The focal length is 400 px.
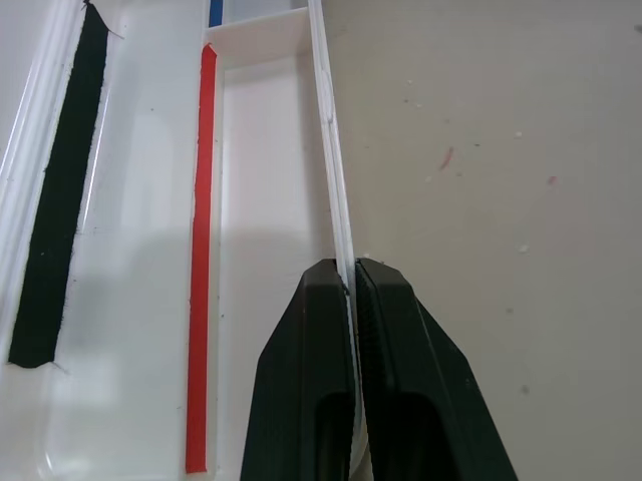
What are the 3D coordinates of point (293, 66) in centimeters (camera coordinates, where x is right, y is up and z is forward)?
(-1.0, 6.5, 14.6)

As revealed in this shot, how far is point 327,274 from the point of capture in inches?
3.22

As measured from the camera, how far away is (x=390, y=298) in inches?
2.88

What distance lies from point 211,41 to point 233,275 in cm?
9.3

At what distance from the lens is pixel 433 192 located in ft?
0.397

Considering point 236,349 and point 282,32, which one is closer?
point 236,349

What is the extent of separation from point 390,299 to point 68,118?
0.393 ft

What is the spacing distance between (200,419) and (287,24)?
135 millimetres

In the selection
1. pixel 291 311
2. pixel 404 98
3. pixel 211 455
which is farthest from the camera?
pixel 404 98

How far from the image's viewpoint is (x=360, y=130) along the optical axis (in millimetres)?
132

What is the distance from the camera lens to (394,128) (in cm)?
13.1

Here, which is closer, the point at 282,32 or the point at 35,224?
the point at 35,224

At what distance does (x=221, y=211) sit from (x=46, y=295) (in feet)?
0.180

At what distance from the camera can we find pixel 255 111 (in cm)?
14.1

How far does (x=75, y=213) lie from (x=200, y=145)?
0.045 meters

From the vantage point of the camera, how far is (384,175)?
0.125 meters

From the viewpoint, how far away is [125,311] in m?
0.112

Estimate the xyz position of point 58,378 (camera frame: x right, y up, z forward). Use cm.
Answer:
(-7.4, -3.9, 11.0)

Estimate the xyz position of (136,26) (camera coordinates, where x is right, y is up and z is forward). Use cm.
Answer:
(-7.1, 8.3, 15.1)

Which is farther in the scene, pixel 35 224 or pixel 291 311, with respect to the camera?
pixel 35 224

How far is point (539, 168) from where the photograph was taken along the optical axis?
12.0 cm

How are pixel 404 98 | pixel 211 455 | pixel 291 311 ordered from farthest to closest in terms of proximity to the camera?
pixel 404 98 → pixel 211 455 → pixel 291 311

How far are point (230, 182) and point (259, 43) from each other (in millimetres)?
58
